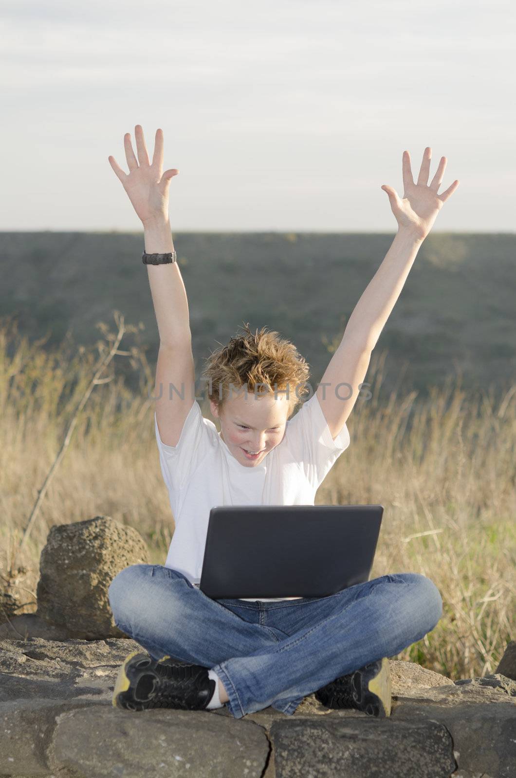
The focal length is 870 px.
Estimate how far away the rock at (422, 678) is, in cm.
299.6
